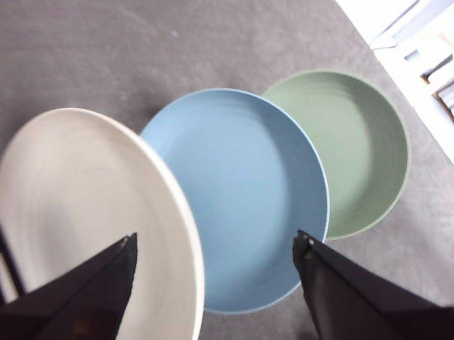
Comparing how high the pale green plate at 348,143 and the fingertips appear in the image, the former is higher.
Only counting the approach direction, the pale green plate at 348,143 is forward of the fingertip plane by 29cm.
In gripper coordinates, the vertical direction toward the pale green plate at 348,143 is down.
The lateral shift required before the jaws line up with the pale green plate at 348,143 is 15cm right.
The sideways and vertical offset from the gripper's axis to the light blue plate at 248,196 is 3cm right and 6cm down.
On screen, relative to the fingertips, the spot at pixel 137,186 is higher.
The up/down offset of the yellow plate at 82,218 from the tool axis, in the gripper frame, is 5cm down.
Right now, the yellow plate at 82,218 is 18cm from the gripper tips.
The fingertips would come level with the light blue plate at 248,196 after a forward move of 19cm.
